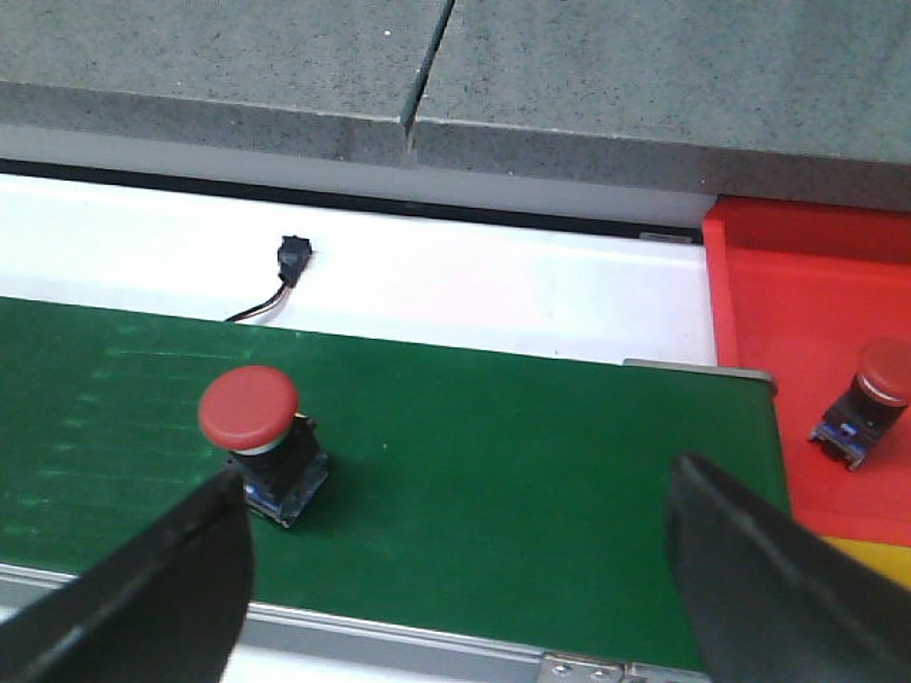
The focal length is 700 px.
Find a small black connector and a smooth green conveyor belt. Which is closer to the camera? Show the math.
Small black connector: at (295, 249), depth ≈ 50.8 cm
Smooth green conveyor belt: at (488, 505), depth ≈ 32.3 cm
Depths: 32.3 < 50.8
Closer: smooth green conveyor belt
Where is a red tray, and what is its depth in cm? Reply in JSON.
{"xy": [812, 281], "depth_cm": 49.8}
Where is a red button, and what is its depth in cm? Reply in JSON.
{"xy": [248, 406], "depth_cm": 26.3}
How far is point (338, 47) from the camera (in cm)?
52.8
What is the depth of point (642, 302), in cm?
48.9
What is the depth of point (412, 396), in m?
0.361
